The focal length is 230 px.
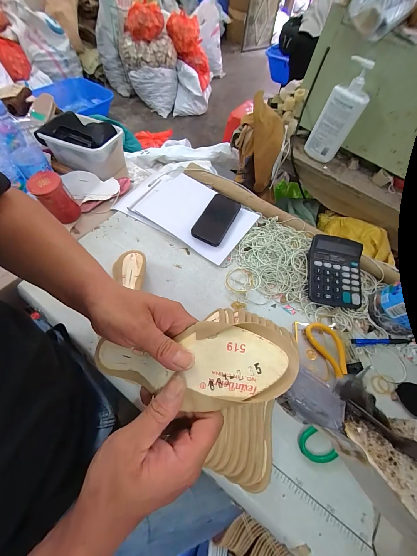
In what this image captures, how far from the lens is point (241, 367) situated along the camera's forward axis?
0.213 m

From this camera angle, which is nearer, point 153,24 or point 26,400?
point 26,400

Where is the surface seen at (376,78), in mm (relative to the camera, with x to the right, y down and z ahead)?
(482, -572, 653)

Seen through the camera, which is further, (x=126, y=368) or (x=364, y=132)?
(x=364, y=132)

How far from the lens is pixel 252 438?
0.331 m

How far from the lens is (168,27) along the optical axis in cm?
185.2

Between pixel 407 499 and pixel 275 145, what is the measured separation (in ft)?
3.053

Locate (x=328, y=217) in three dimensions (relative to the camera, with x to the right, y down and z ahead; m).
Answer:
(0.514, -0.259, 0.977)

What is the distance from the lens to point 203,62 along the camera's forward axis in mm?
2149

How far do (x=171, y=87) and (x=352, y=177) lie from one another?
2.089 meters

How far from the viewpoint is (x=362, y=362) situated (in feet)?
1.393

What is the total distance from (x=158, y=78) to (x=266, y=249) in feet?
7.818

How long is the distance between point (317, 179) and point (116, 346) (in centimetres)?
89.3

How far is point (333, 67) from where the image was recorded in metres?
0.709

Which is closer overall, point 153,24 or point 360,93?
point 360,93

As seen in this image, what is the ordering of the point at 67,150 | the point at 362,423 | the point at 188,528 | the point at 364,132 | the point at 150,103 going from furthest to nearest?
the point at 150,103, the point at 364,132, the point at 67,150, the point at 188,528, the point at 362,423

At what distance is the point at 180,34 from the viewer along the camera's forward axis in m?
1.871

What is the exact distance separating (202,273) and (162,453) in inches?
13.61

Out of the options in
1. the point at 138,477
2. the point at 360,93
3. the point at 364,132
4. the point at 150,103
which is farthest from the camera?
the point at 150,103

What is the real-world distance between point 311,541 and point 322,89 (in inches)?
43.70

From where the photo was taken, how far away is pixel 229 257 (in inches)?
20.48

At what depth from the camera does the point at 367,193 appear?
0.790 meters

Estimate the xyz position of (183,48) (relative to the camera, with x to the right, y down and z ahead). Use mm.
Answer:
(-217, -2008, 1986)
